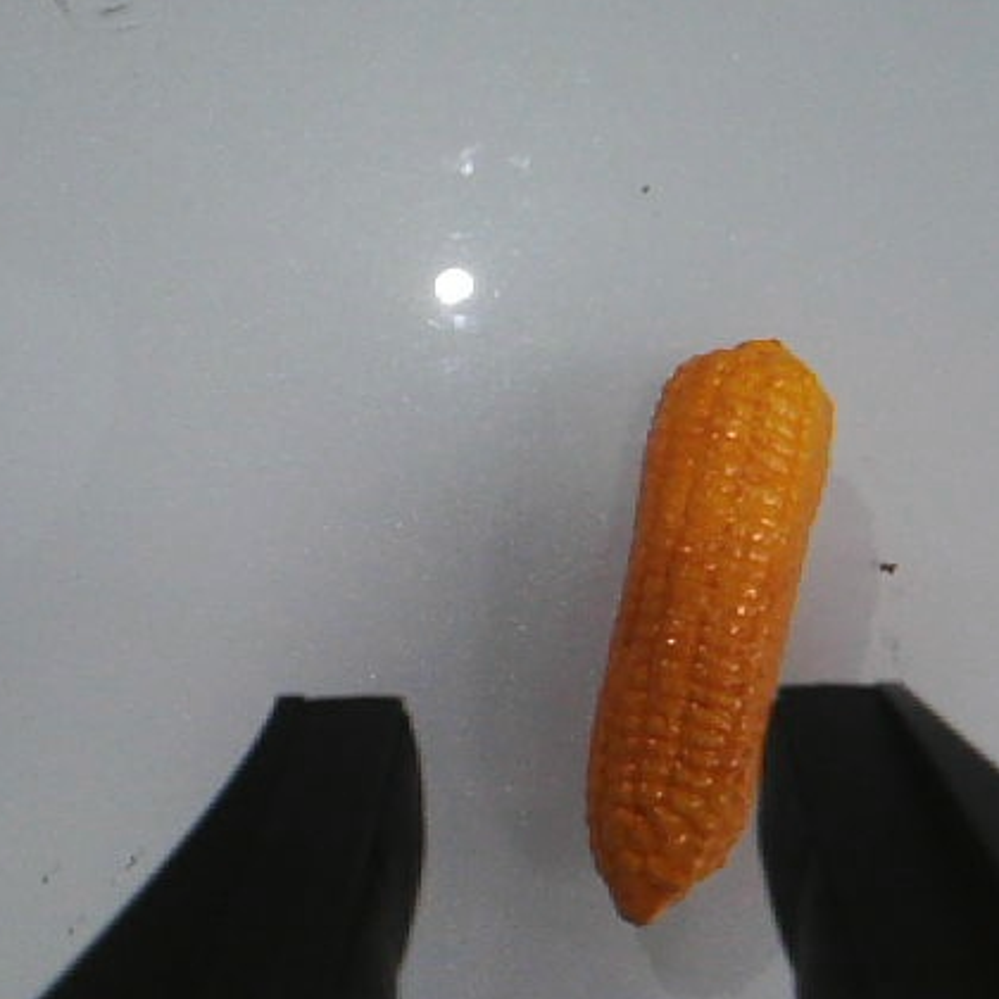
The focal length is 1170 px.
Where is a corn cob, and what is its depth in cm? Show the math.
Location: (738, 450)
Edge pixels: (650, 918), (759, 341)
Span in the image = √((759 − 650)² + (918 − 341)²) = 587 px
Real span ≈ 13.4 cm
Depth = focal length × real span ÷ span in the image = 1170 × 13.4 ÷ 587 = 26.7 cm
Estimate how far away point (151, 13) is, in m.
0.401
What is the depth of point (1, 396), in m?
0.355
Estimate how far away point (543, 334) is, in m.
0.339
